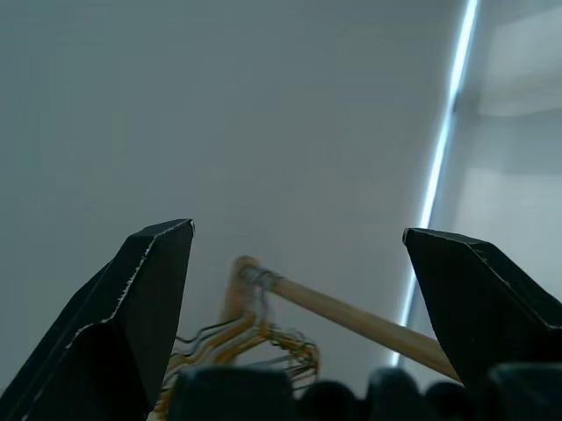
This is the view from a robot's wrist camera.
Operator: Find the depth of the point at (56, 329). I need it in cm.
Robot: About 5.7 centimeters.
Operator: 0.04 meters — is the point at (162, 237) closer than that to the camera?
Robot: No
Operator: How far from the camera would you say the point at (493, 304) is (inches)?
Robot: The depth is 2.6 inches.
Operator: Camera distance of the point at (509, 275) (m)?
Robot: 0.067 meters, roughly.
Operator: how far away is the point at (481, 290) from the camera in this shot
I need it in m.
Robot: Its depth is about 0.070 meters.
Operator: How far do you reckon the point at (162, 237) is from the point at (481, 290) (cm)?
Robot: I get 7.0 centimeters.
